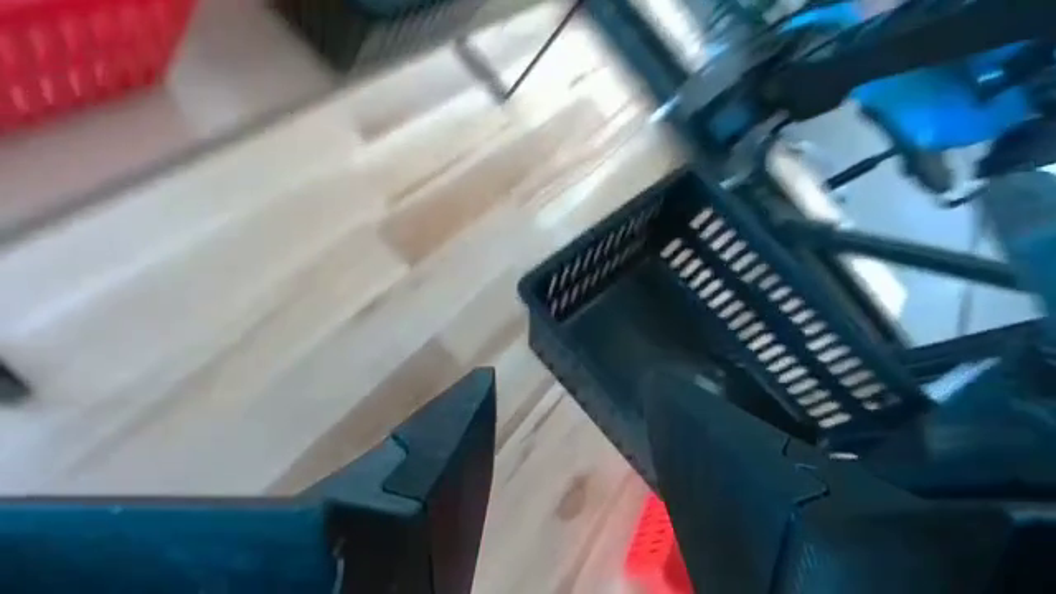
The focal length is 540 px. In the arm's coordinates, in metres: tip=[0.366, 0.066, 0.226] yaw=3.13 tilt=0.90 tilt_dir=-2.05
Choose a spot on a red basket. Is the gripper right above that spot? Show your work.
Red basket: at (86, 48)
Going straight down, the gripper lands at: (336, 488)
Gap right in the picture ≈ -0.117 m
Gap up in the picture ≈ 0.094 m
Picture right, in the arm's axes = (cos(yaw), sin(yaw)) = (cos(3.13), sin(3.13)) = (-1.000, 0.012)
Picture up, in the arm's axes = (-sin(yaw), cos(yaw)) = (-0.012, -1.000)
Move = gap right * picture right + gap up * picture up = -0.117 * (-1.000, 0.012) + 0.094 * (-0.012, -1.000) = (0.116, -0.095) m
Goal = tip + move = (0.366, 0.066) + (0.116, -0.095) = (0.482, -0.029) m
Distance to move = sqrt(0.116^2 + (-0.095)^2) = 0.150 m
Lined up (within 0.02 m)? 0.150 >= 0.02, so no
